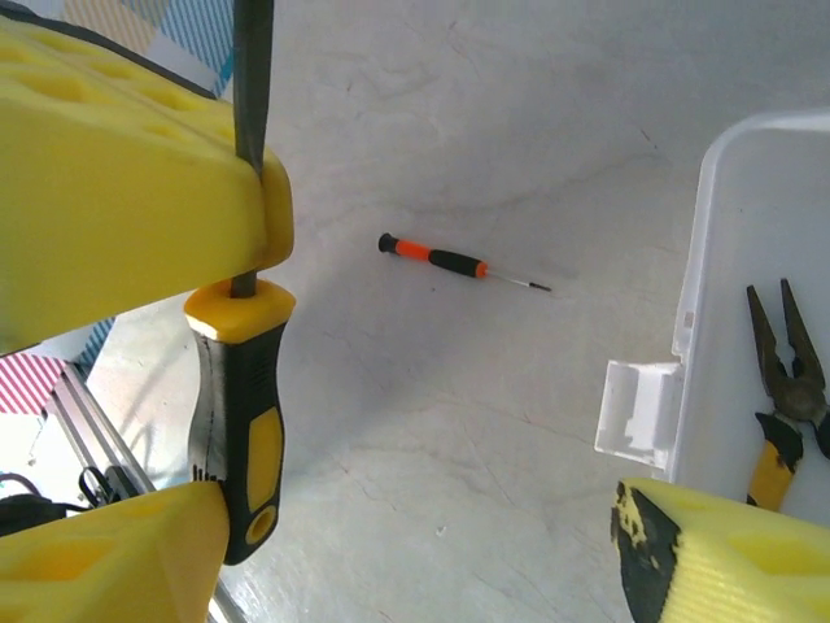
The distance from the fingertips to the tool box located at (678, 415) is 158 millimeters.
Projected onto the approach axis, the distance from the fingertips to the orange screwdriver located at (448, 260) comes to 283 millimeters.
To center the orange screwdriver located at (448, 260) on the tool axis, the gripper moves 26 millimeters to the right and 57 millimeters down.
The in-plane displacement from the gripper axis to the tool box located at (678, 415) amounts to 108 millimeters to the right and 57 millimeters down.
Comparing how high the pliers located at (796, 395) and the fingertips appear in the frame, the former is higher.
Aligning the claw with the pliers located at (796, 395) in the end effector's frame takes 179 millimeters to the right and 66 millimeters down.
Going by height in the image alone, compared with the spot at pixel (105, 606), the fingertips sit higher.
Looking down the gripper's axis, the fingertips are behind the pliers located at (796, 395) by 128 millimeters.
